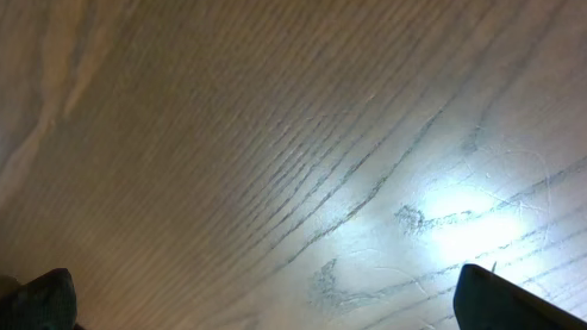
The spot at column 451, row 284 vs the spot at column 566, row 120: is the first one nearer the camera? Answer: no
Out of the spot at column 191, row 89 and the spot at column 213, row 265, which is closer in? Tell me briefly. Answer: Pretty sure it's the spot at column 191, row 89.
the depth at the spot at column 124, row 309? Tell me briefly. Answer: It's about 28.4 centimeters away.
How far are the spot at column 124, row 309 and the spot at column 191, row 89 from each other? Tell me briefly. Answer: roughly 18.4 centimeters
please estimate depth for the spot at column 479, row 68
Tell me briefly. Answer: Estimated at 18.8 centimeters.
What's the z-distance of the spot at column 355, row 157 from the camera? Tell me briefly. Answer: Its depth is about 21.3 centimeters.
